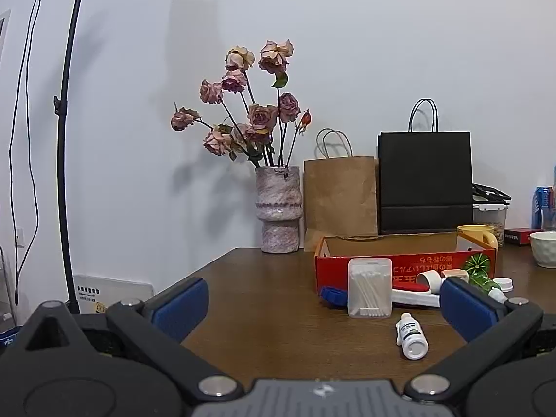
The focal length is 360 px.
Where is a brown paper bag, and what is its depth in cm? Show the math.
Position in the image: (339, 187)
Endpoints: (303, 189), (375, 189)
Apparent span = 375 − 303 = 72 px
Physical span ≈ 20.9 cm
Depth = focal length × physical span / apparent span = 360 × 20.9 / 72 = 104.5 cm
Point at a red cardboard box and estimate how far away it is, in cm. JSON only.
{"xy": [412, 257], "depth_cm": 60.4}
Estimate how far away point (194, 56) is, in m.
1.111
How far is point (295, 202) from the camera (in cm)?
99.5
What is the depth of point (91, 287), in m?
1.181
